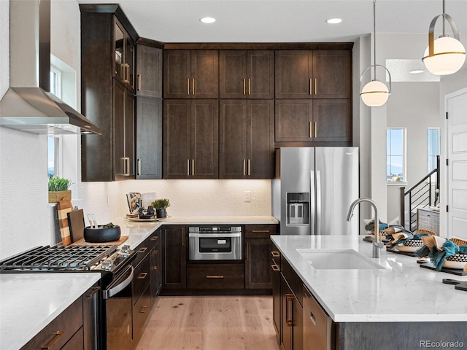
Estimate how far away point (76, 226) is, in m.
3.430
